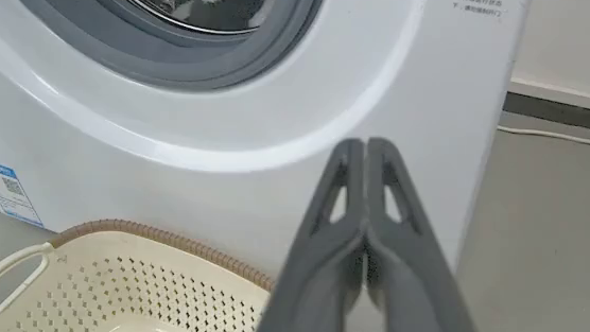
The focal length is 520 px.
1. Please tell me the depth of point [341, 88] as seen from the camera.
399 mm
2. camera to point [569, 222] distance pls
743 mm
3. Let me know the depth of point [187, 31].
541 mm
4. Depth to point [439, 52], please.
326 mm
